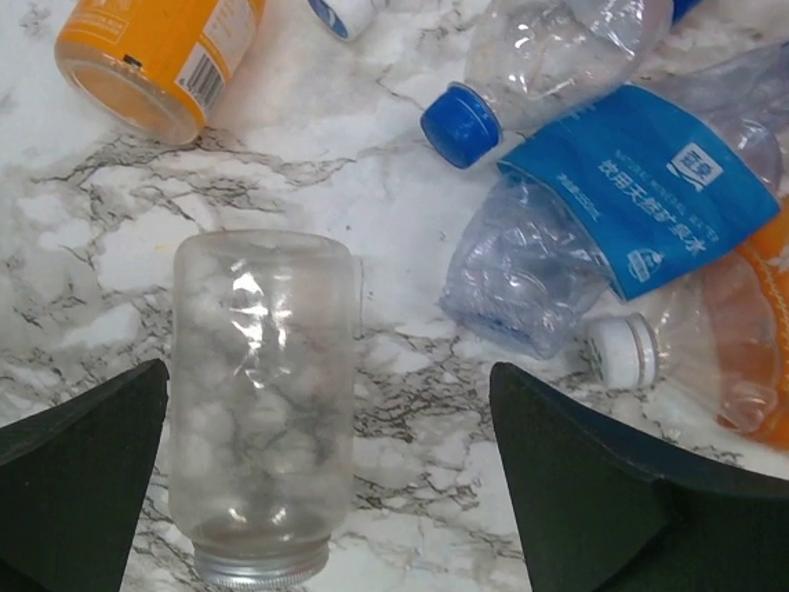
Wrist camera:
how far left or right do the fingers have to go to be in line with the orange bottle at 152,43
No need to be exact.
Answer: It's 3 in left.
